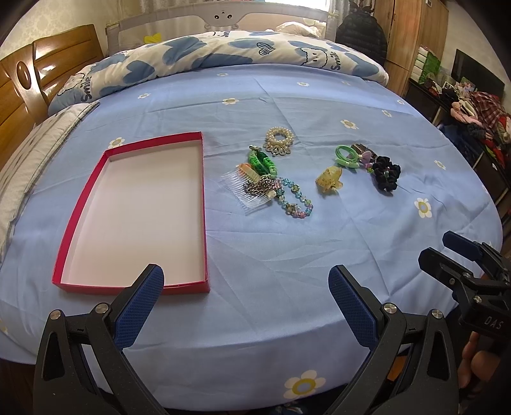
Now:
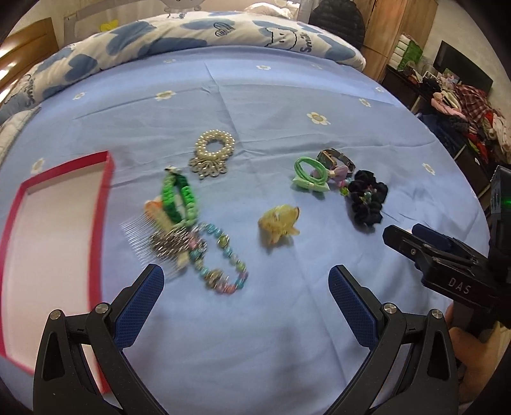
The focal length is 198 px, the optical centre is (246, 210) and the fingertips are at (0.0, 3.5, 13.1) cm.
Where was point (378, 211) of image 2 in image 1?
[394, 181]
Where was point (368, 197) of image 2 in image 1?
[387, 174]
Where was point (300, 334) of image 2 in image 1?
[350, 245]
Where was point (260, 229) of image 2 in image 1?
[317, 185]
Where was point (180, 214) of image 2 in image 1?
[266, 171]
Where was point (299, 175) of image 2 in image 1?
[339, 157]
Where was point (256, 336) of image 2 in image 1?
[322, 244]
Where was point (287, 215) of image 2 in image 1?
[335, 173]
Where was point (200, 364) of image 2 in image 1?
[285, 261]
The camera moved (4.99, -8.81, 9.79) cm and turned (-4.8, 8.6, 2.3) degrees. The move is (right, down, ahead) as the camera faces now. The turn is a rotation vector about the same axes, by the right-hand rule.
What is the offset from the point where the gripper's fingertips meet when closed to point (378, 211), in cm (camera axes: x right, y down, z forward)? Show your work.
Same point in image 1: (394, 181)
Lens distortion: too large to triangulate
Estimated depth ≈ 21.4 cm
Right of the camera ≈ 17.0 cm
Down from the camera ≈ 0.1 cm
Offset = (right, down, depth) − fingertips = (17.0, 0.1, 21.4) − (0.0, 3.5, 13.1) = (17.0, -3.4, 8.3) cm
Is that point where the fingertips would close? no
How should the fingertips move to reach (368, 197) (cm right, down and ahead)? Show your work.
Same point in image 1: (387, 174)
Lens distortion: too large to triangulate
Estimated depth ≈ 22.7 cm
Right of the camera ≈ 16.3 cm
Down from the camera ≈ -1.7 cm
Offset = (right, down, depth) − fingertips = (16.3, -1.7, 22.7) − (0.0, 3.5, 13.1) = (16.3, -5.2, 9.6) cm
Is that point where the fingertips would close? no
